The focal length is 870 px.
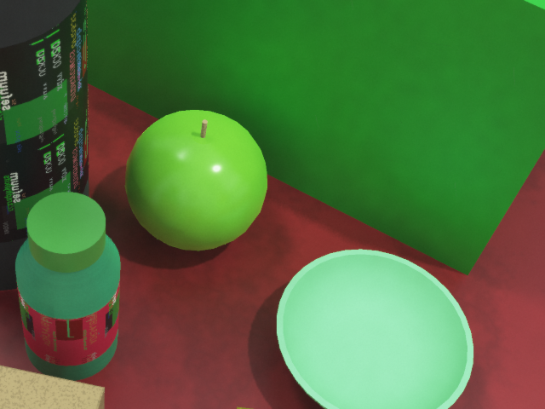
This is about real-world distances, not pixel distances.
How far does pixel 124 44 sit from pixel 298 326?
183mm

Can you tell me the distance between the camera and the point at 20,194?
1.213 feet

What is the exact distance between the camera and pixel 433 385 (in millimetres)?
415

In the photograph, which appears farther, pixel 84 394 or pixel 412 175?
pixel 412 175

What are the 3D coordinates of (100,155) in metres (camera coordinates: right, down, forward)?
(-0.096, -0.027, 0.483)

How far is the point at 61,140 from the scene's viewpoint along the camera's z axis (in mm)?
364

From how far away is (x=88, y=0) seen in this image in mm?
466

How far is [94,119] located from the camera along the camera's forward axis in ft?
1.635

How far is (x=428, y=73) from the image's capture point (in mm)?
393

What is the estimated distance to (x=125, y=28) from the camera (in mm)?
467

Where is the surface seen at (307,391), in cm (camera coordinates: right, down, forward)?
(1.6, 8.3, 38.6)

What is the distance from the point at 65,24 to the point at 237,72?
0.142m

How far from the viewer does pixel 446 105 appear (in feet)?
1.312

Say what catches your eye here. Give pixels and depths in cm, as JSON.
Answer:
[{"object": "bottle", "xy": [68, 287], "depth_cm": 34.3}, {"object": "bowl", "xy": [374, 334], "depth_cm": 43.4}]

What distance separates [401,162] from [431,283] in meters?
0.063

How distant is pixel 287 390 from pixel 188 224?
92 millimetres

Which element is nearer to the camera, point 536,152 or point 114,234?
point 536,152

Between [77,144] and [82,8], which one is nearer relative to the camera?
[82,8]
